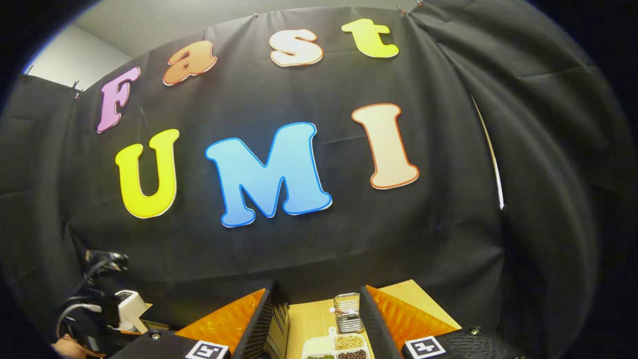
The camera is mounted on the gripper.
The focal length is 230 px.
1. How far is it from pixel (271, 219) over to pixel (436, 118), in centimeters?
approx. 72.2 cm
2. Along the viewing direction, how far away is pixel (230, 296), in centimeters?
approx. 43.1 cm
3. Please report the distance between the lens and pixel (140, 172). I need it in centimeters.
approx. 60.4 cm
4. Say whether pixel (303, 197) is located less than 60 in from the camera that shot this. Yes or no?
yes
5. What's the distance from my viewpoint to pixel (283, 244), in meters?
approx. 0.646 m
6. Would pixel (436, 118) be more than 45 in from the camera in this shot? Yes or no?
no
